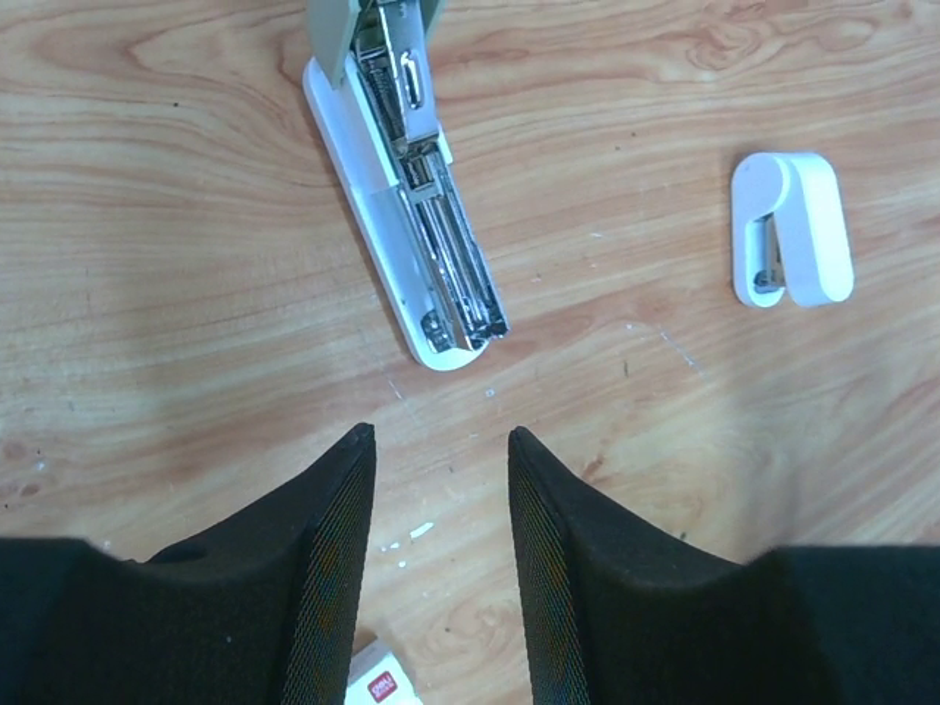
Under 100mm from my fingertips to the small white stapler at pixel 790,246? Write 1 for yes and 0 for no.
0
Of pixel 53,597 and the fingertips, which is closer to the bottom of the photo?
pixel 53,597
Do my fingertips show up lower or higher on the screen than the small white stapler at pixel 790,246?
lower
